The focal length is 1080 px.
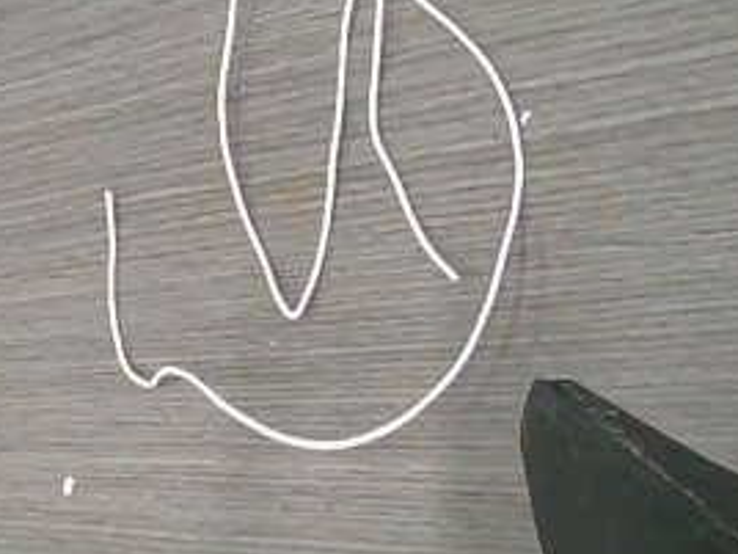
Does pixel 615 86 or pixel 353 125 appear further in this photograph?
pixel 353 125

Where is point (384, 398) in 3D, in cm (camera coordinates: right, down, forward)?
(0.3, 3.1, 28.2)

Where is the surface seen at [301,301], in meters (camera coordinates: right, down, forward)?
(-0.019, 0.007, 0.298)

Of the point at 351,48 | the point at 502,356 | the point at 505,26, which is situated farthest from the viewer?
the point at 351,48

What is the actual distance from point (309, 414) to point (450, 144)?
81 mm

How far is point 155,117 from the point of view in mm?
344

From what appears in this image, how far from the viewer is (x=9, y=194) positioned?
1.203 ft

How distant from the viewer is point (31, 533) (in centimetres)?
32.5

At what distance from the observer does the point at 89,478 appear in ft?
1.048

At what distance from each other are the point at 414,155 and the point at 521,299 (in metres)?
0.052

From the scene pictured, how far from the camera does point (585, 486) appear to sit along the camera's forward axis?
126mm

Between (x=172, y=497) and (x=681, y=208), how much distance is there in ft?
0.517

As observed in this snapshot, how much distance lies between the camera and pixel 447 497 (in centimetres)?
26.7

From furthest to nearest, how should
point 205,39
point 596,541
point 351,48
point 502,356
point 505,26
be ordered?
point 205,39
point 351,48
point 505,26
point 502,356
point 596,541

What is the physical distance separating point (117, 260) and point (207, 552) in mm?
98

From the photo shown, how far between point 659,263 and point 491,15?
0.084 m

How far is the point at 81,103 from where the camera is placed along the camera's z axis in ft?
1.185

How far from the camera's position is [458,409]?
272mm

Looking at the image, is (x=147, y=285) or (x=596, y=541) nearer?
(x=596, y=541)

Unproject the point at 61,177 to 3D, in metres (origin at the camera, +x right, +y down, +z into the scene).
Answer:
(-0.104, -0.034, 0.357)

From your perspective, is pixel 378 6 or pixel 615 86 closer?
pixel 615 86

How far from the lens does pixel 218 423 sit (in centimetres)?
30.3
